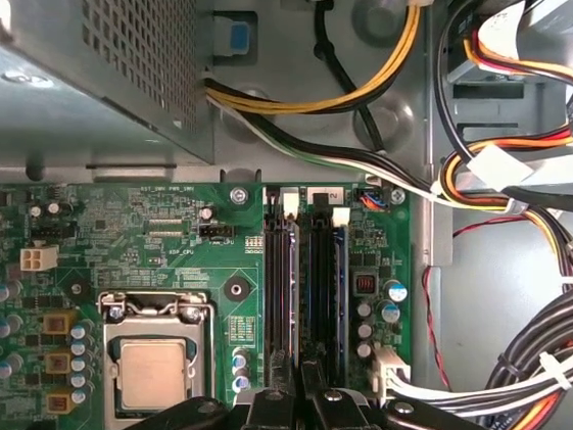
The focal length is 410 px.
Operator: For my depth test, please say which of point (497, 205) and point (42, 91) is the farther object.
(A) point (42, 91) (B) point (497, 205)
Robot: B
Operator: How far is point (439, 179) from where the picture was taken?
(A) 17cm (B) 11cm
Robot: A
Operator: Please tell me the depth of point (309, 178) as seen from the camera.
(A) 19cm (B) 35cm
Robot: A
